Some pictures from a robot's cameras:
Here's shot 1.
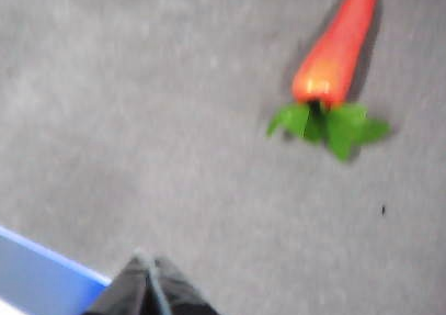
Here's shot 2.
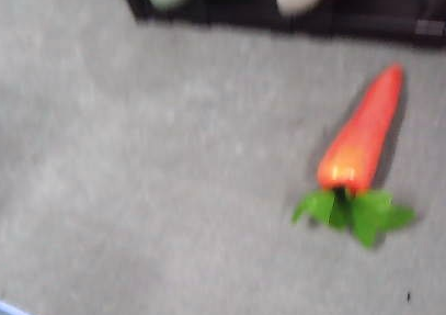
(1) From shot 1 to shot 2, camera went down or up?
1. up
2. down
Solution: 1.
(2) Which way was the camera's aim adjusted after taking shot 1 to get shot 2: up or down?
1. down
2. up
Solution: 2.
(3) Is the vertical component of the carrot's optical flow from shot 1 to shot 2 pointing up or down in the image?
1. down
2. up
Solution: 1.
